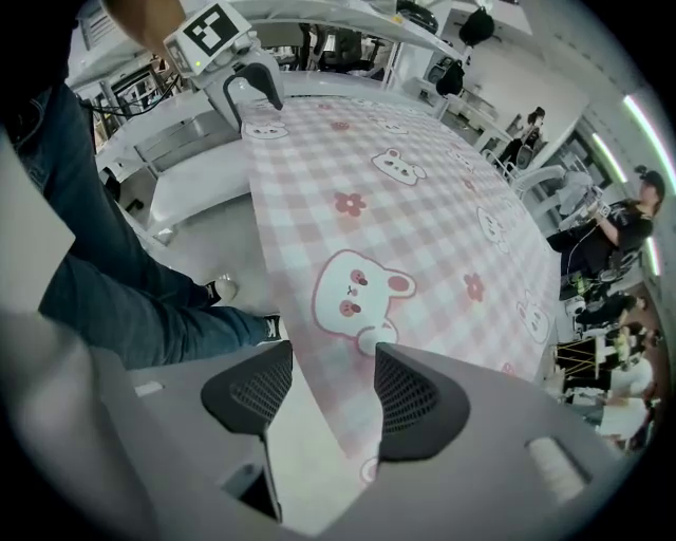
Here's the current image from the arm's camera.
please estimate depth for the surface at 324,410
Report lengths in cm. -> around 9.1 centimetres
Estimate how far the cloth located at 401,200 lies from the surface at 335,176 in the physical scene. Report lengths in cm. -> around 8.5 centimetres
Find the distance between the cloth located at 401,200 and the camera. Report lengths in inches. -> around 7.1 inches
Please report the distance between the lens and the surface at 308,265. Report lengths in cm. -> around 12.9 centimetres
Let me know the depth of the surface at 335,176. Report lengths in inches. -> around 7.0 inches
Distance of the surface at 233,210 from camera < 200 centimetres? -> yes
